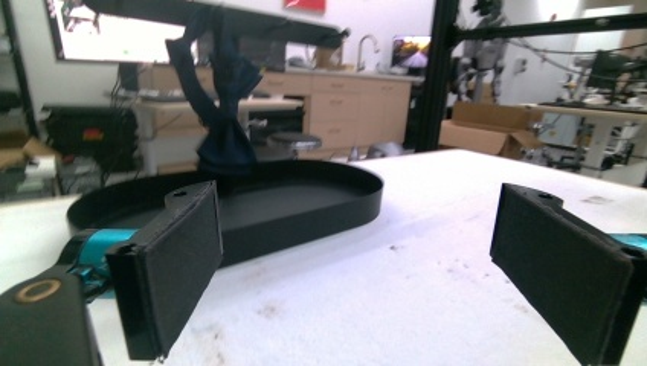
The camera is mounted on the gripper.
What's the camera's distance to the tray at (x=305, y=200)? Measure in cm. Approximately 38.1cm.
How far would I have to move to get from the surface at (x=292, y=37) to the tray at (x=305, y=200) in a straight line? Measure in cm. 17.8cm
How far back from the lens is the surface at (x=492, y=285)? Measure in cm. 23.8cm, roughly.
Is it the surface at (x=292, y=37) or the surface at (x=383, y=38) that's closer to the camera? The surface at (x=292, y=37) is closer.
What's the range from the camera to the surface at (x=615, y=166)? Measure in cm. 216.4cm or so.
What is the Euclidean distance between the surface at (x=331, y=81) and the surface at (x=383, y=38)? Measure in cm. I get 100.3cm.
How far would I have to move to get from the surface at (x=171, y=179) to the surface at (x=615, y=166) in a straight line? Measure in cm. About 277.8cm.
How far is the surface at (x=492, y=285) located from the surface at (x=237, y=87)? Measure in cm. Close to 28.6cm.
